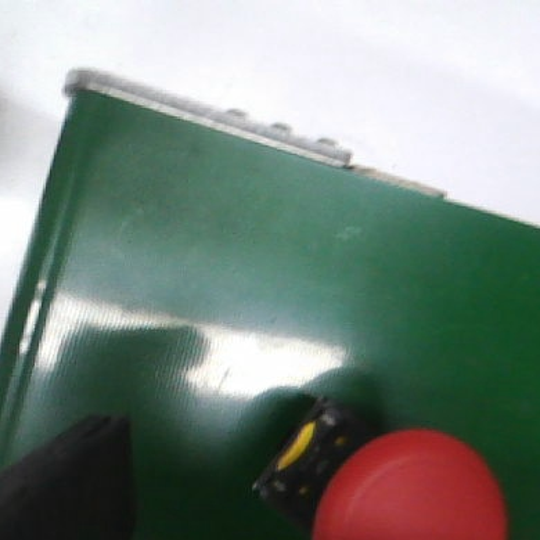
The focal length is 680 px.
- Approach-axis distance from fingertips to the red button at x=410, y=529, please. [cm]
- 0.8 cm
